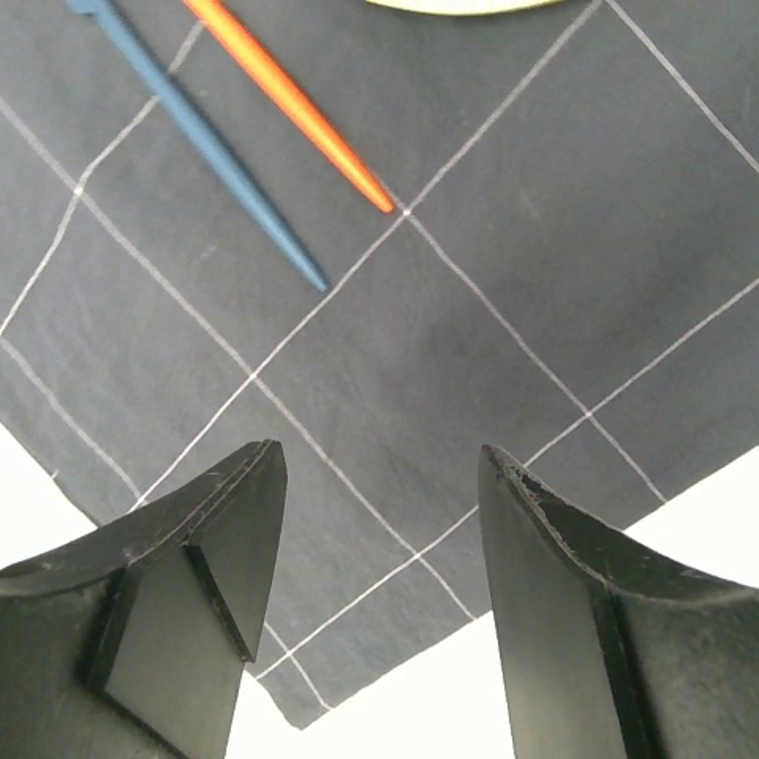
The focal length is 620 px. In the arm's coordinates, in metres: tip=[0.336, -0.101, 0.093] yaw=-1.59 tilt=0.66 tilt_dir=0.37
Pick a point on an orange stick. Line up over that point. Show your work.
Orange stick: pixel (230, 32)
Where the gripper would land: (451, 369)
Gap right in the picture ≈ -0.078 m
Gap up in the picture ≈ 0.115 m
Picture right, in the arm's axes = (cos(yaw), sin(yaw)) = (cos(-1.59), sin(-1.59)) = (-0.019, -1.000)
Picture up, in the arm's axes = (-sin(yaw), cos(yaw)) = (1.000, -0.019)
Move = gap right × picture right + gap up × picture up = -0.078 × (-0.019, -1.000) + 0.115 × (1.000, -0.019) = (0.116, 0.076) m
Goal = tip + move = (0.336, -0.101) + (0.116, 0.076) = (0.452, -0.025) m
Distance to move = √(0.116² + 0.076²) = 0.139 m
Lined up to begin with (within 0.02 m)? 0.139 ≥ 0.02, so no
